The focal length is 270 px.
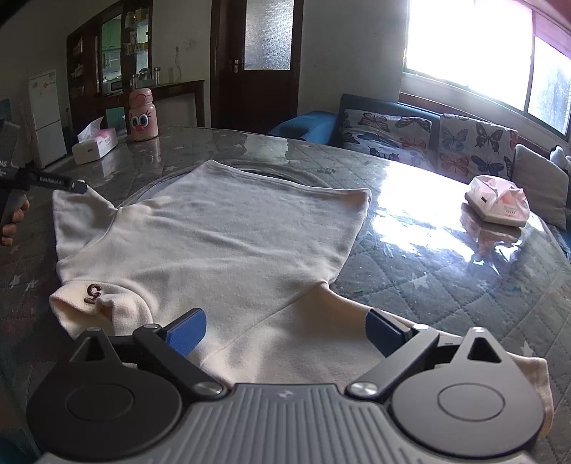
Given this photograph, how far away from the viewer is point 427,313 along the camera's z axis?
20.5 cm

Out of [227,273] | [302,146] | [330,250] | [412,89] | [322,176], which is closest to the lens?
[227,273]

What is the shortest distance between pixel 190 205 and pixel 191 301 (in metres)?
0.175

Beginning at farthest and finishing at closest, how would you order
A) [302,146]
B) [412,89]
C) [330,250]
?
[412,89], [302,146], [330,250]

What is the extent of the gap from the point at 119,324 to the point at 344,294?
0.185 metres

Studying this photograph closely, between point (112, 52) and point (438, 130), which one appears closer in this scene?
point (438, 130)

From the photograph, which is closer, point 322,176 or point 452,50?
point 322,176

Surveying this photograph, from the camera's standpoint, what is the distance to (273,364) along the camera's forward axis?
16.7 cm

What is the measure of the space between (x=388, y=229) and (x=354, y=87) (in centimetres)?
179.9

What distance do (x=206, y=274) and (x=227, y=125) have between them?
2.498 meters

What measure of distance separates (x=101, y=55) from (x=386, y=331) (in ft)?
15.067

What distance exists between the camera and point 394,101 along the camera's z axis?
1.593 m

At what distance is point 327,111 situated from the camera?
1802 millimetres

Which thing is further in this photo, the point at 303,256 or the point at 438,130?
the point at 438,130

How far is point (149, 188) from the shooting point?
0.381 metres

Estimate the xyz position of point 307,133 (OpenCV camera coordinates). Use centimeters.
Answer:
(11.0, -56.6, 122.3)

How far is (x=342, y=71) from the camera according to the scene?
1.613 metres

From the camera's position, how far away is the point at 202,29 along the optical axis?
1.701 m

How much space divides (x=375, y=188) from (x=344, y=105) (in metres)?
1.562

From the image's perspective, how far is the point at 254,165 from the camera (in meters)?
0.454

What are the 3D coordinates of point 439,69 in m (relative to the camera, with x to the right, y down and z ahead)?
(1.442, -1.679, 1.752)

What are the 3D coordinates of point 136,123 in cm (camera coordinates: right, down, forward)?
(-40.8, -34.2, 58.7)

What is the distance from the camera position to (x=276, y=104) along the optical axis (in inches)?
82.07
